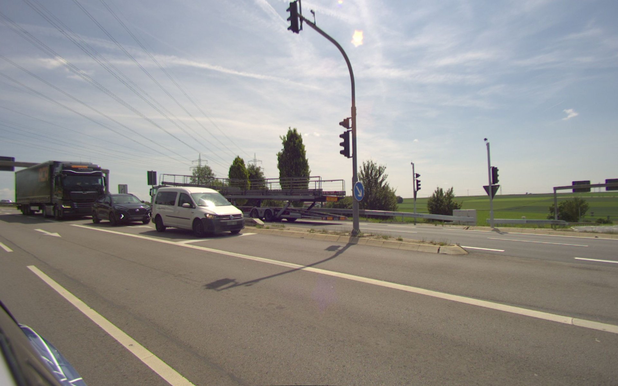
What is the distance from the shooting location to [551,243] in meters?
10.3

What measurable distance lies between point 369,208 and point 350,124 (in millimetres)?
19270

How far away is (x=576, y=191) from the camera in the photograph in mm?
51562

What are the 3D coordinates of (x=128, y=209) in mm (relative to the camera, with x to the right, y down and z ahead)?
(-9009, 893, 16487)

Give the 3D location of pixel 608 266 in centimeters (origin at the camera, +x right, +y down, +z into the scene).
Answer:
(591, 142, 625)

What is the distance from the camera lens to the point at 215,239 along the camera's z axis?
35.4ft

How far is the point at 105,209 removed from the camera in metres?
16.9

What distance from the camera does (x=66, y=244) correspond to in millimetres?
10087

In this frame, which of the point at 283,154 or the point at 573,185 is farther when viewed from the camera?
the point at 573,185

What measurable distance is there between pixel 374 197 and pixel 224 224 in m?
19.8

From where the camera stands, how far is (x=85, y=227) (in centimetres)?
1582

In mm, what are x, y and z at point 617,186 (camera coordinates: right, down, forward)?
(47376, -742, 48633)

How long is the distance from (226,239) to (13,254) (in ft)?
18.4

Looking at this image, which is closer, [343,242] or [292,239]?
[343,242]

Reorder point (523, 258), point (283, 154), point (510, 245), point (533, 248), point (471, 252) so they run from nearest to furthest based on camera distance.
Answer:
point (523, 258) → point (471, 252) → point (533, 248) → point (510, 245) → point (283, 154)

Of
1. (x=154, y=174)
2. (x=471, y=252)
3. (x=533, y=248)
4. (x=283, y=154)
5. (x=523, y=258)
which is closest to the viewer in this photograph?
(x=523, y=258)

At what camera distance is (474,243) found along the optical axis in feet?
32.3

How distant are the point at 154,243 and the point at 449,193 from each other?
38976 mm

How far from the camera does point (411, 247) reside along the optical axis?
8296mm

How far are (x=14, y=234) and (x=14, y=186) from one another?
23764 mm

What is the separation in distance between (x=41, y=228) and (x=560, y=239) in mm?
23018

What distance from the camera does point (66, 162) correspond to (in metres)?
22.9

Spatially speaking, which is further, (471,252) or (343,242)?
(343,242)
